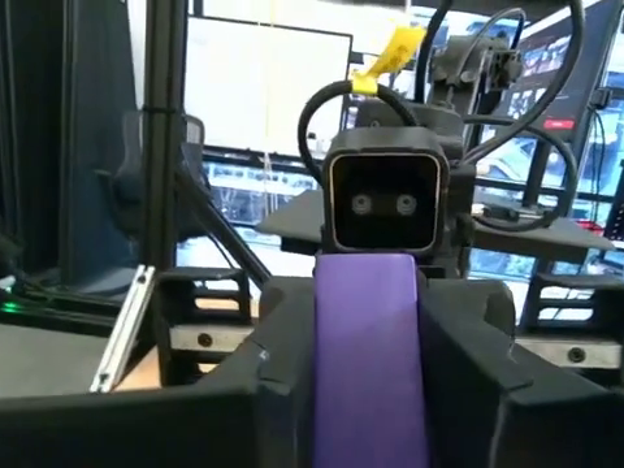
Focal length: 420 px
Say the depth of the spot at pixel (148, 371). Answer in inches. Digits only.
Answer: 19.7
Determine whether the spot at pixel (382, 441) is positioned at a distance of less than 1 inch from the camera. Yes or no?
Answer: no
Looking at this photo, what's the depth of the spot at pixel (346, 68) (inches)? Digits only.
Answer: 106.5
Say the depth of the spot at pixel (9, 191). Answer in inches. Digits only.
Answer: 90.2
